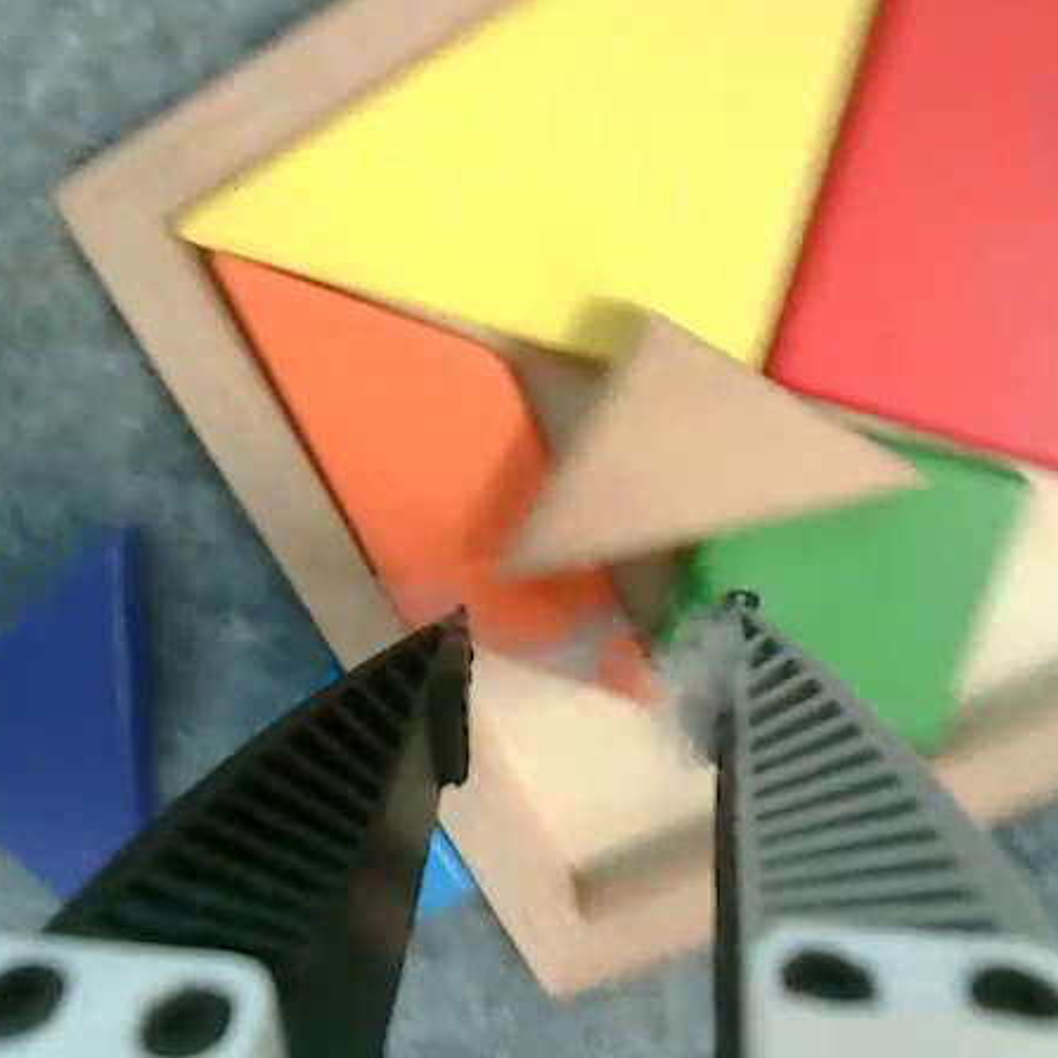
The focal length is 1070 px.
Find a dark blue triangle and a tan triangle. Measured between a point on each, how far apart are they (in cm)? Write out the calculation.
Dark blue triangle: at (34, 739), depth ≈ 14.2 cm
Tan triangle: at (692, 448), depth ≈ 11.8 cm
Offset across the image ≈ 9.1 cm
Depth offset = 14.2 − 11.8 = 2.4 cm
Distance = √(offset across the image² + depth offset²) = √(9.1² + 2.4²) = 9.4 cm
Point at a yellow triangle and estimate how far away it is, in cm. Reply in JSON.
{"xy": [623, 140], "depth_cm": 11.7}
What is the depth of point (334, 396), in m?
0.127
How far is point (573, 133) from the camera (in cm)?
11.7
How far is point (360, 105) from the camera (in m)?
0.119
